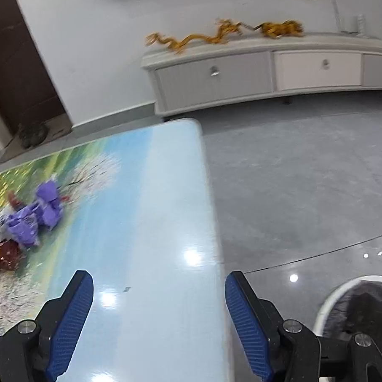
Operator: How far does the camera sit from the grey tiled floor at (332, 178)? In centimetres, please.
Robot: 93.1
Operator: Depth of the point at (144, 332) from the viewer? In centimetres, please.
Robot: 20.3
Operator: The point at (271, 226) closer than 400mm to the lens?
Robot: No.
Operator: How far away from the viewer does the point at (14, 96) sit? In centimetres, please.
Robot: 188.4
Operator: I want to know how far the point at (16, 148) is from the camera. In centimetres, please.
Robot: 183.4
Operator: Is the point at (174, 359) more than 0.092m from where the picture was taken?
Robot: Yes.
